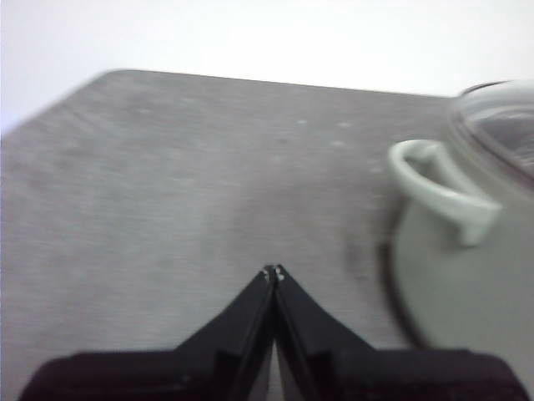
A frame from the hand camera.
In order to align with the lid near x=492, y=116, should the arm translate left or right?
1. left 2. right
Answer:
2. right
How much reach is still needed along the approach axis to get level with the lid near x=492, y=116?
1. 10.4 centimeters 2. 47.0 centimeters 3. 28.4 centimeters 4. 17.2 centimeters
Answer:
4. 17.2 centimeters
